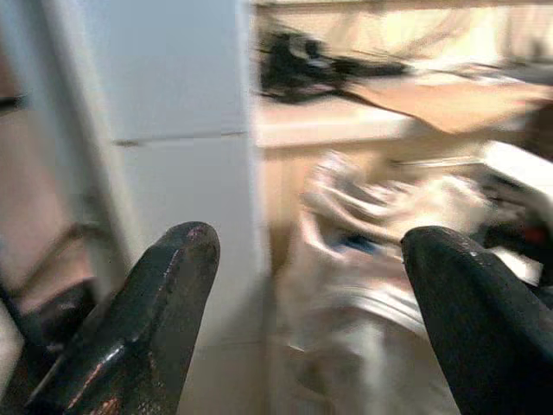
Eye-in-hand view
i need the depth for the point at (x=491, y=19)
The camera is 92.4 centimeters from the point at (x=491, y=19).
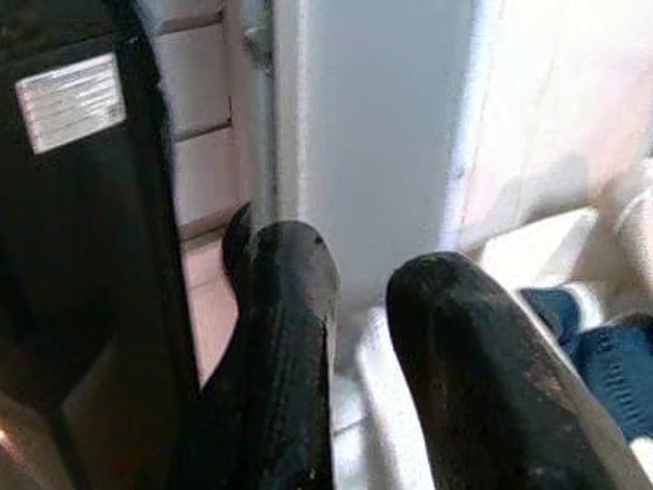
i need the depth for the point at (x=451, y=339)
The camera is 7.6 centimeters from the point at (x=451, y=339).
